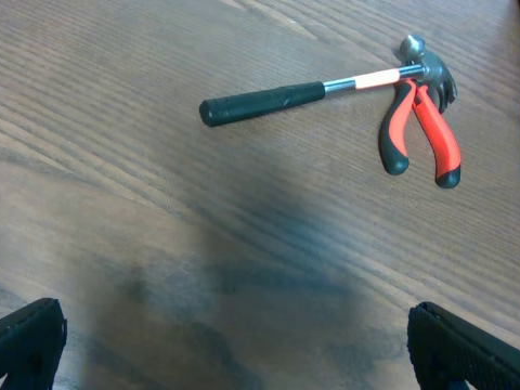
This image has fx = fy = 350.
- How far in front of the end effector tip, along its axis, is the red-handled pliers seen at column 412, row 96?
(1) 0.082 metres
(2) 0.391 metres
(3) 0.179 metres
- 3
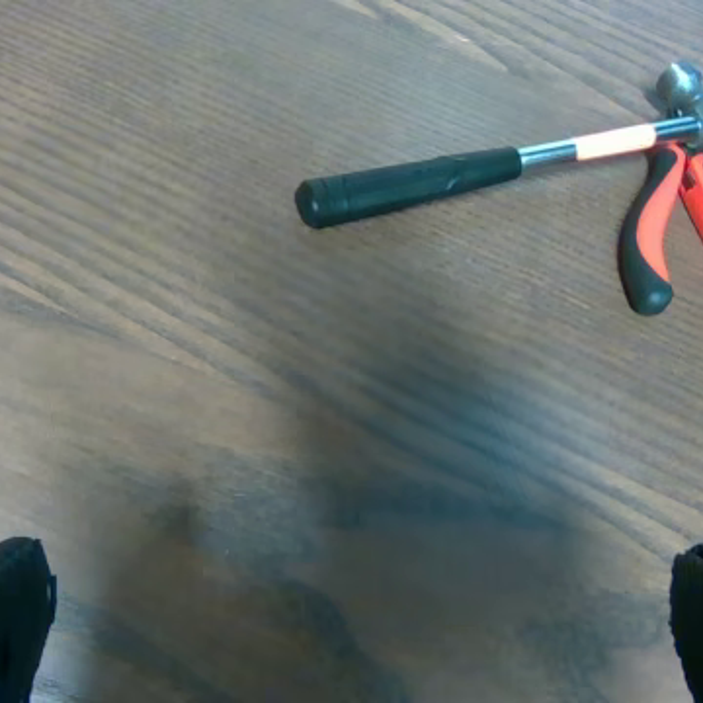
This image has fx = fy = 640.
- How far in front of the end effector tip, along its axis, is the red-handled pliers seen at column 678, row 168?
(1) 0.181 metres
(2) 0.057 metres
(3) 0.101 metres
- 1
